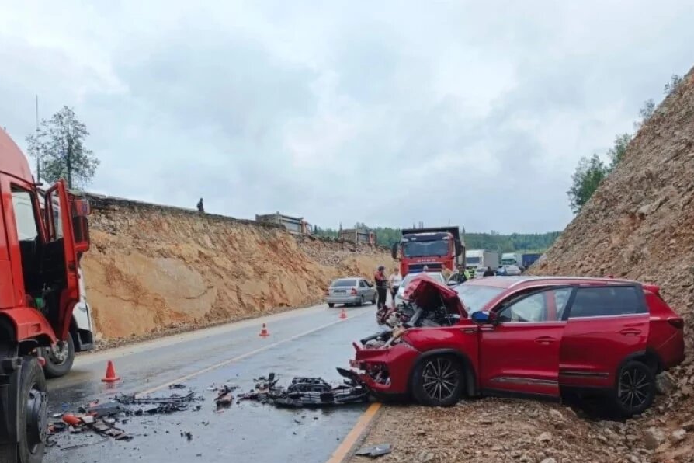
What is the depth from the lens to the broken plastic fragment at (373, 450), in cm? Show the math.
Edges: (355, 453), (390, 449)
Physical size across the line of sight ≈ 34.9 cm
Size in the image = √((390 - 355)² + (453 - 449)²) = 35 px
Focal length ≈ 630 px
Depth = focal length × physical size / size in the image = 630 × 34.9 / 35 = 628.2 cm
